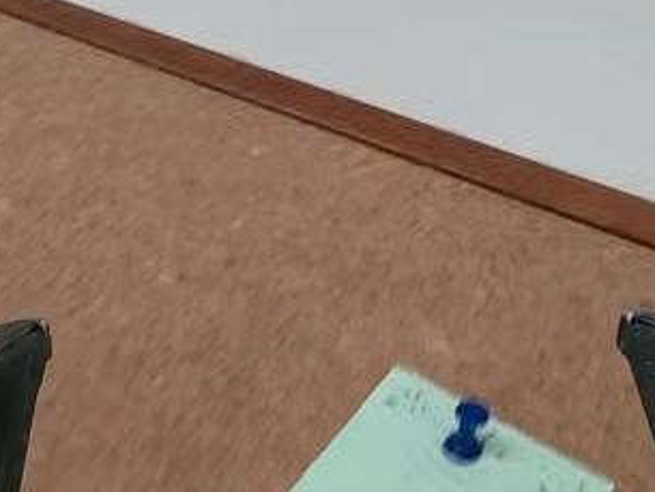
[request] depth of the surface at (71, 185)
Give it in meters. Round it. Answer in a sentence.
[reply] The camera is separated from the surface at (71, 185) by 0.23 meters.
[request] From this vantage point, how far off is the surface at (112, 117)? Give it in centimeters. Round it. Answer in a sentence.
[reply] From the viewpoint of this photo, the surface at (112, 117) is 25 centimeters away.
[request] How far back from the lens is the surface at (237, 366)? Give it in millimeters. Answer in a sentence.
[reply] Looking through the camera, the surface at (237, 366) is about 185 millimeters away.
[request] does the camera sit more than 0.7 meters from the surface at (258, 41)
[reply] nope
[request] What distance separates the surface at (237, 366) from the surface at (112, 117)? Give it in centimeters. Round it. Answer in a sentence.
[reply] The segment joining the surface at (237, 366) and the surface at (112, 117) has a length of 11 centimeters.
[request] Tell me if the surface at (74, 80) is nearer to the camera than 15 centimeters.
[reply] nope
